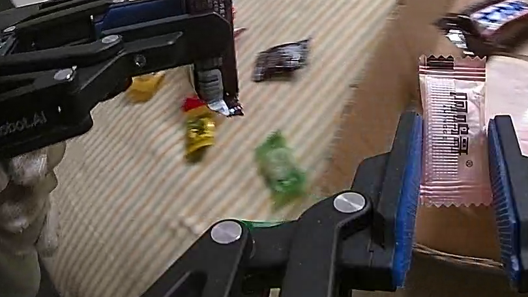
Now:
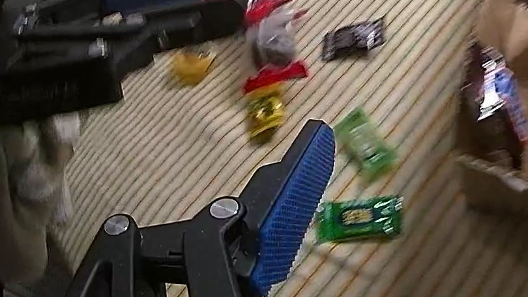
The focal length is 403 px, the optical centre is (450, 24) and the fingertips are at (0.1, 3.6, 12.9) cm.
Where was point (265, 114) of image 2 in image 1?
[197, 134]
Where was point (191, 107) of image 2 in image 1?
[140, 124]
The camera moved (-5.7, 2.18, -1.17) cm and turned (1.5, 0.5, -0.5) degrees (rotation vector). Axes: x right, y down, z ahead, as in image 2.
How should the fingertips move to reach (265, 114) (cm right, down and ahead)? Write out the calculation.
Match in image 1: (197, 134)
Lens distortion: too large to triangulate
Depth by eye: about 24.2 cm
Right of the camera: about -12.2 cm
Down from the camera: about 6.0 cm
Offset = (right, down, depth) - fingertips = (-12.2, 6.0, 24.2) - (0.1, 3.6, 12.9) = (-12.3, 2.4, 11.3) cm
Between the fingers? no
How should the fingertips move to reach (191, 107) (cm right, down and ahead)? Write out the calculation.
Match in image 1: (140, 124)
Lens distortion: too large to triangulate
Depth by eye: about 25.6 cm
Right of the camera: about -19.7 cm
Down from the camera: about 6.3 cm
Offset = (right, down, depth) - fingertips = (-19.7, 6.3, 25.6) - (0.1, 3.6, 12.9) = (-19.8, 2.7, 12.7) cm
Between the fingers? no
